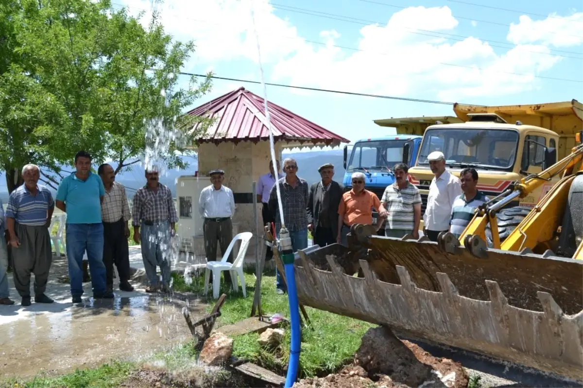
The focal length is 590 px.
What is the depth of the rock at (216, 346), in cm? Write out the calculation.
Opposite edges: (200, 351), (232, 351)
Actual span ≈ 27.7 cm
Span in the image = 232 - 200 = 32 px
Depth = focal length · actual span / span in the image = 590 · 27.7 / 32 = 510.7 cm
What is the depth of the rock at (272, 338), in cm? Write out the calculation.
Opposite edges: (258, 337), (283, 337)
Actual span ≈ 23.5 cm
Span in the image = 283 - 258 = 25 px
Depth = focal length · actual span / span in the image = 590 · 23.5 / 25 = 554.6 cm
